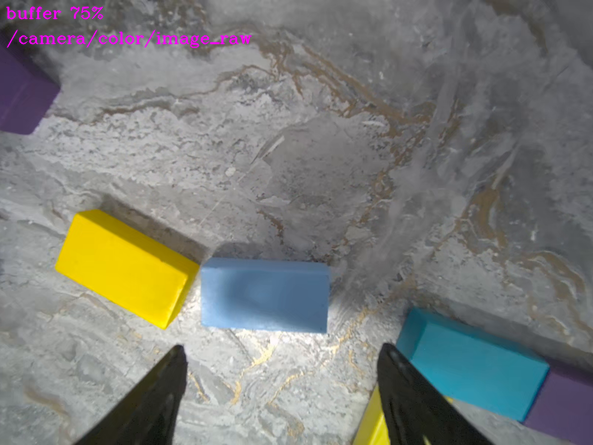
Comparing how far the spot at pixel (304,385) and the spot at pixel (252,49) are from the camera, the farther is the spot at pixel (304,385).
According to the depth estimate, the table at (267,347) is 134mm from the camera.
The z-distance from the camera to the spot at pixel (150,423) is 69mm.
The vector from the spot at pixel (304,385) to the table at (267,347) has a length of 29mm.
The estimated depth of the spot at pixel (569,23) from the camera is 117mm.
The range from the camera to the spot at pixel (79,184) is 122mm.
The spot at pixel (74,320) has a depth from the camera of 132mm.
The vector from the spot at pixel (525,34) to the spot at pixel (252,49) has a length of 126mm.
